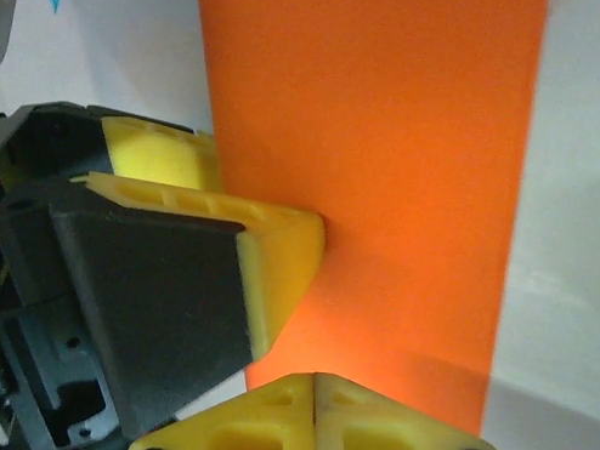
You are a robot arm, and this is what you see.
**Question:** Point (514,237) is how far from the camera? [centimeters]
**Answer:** Roughly 9.9 centimeters

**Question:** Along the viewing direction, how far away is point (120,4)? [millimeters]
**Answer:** Roughly 224 millimeters

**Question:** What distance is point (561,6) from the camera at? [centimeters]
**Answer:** Roughly 7.8 centimeters

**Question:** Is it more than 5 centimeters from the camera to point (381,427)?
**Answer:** Yes

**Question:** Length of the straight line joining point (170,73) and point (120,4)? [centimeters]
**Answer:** Roughly 5.2 centimeters

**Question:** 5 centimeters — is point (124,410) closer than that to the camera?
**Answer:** No

